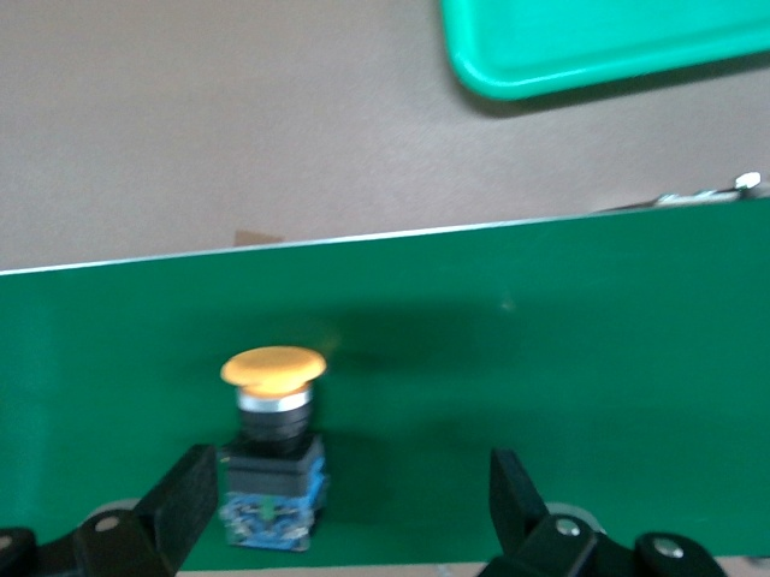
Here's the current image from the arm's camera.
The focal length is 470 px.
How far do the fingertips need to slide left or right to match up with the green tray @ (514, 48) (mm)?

It's 79 mm to the right.

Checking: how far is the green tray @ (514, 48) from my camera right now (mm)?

About 245 mm from the camera.

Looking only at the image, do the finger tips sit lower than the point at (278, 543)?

No.

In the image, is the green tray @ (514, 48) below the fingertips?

No.

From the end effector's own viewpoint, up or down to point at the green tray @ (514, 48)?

Move up in the image.

